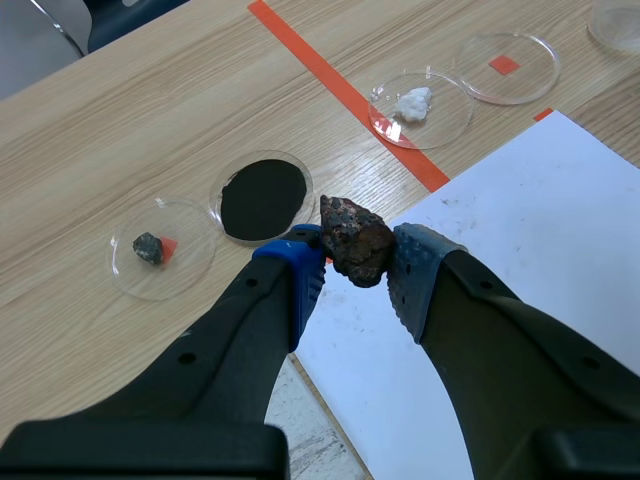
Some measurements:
> Cutting a strip off one side of this photo to lose the small dark stone at [146, 247] but keep the rough brown mineral at [355, 241], which side should I cut, left or right?
(A) left
(B) right
A
> To separate the small dark stone at [146, 247] from the rough brown mineral at [355, 241] by inserting the gripper between them, on which side of the small dark stone at [146, 247] does it enter in the image, left or right?
(A) left
(B) right
B
> If someone wrongly assumed the small dark stone at [146, 247] and the rough brown mineral at [355, 241] were equally far from the camera, would they overestimate or underestimate how big the rough brown mineral at [355, 241] is compared with the small dark stone at [146, 247]?
(A) underestimate
(B) overestimate
B
